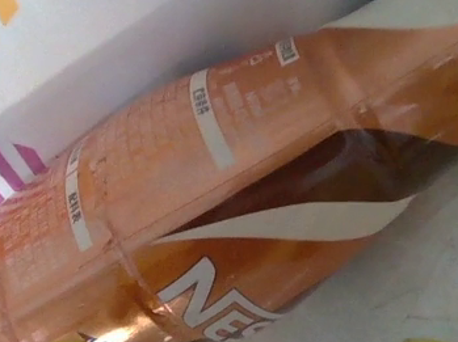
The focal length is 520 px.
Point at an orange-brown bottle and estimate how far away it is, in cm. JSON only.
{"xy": [173, 232], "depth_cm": 8.9}
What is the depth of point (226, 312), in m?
0.095
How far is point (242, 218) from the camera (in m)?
0.087
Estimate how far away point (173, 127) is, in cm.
9.5
